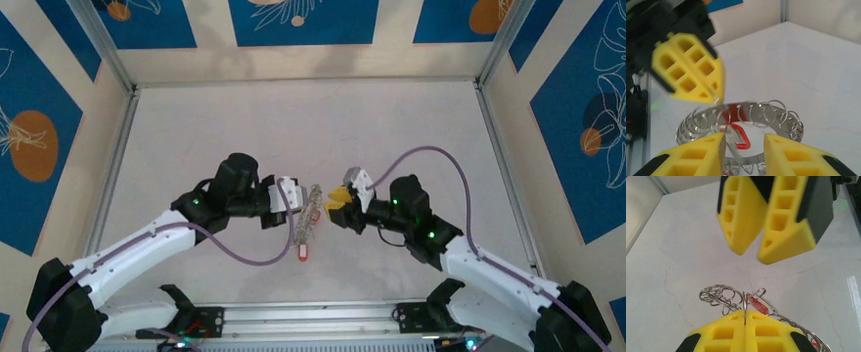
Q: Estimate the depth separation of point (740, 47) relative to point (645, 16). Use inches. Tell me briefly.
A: Point (740, 47) is farther from the camera than point (645, 16) by 20.1in.
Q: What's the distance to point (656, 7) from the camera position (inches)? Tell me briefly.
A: The depth of point (656, 7) is 4.3in.
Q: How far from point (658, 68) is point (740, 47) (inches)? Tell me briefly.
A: The Euclidean distance from point (740, 47) to point (658, 68) measures 21.2in.
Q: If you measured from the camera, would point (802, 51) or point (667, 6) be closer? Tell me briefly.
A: Comparing point (802, 51) with point (667, 6), the nearer to the camera is point (667, 6).
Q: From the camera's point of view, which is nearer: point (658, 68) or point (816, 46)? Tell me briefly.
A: Between point (658, 68) and point (816, 46), the lens is nearest to point (658, 68).
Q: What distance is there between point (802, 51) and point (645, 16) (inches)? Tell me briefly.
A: Going straight from point (802, 51) to point (645, 16) covers 20.1in.
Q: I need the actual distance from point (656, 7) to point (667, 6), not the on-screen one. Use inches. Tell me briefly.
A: The 3D distance between point (656, 7) and point (667, 6) comes to 0.3in.
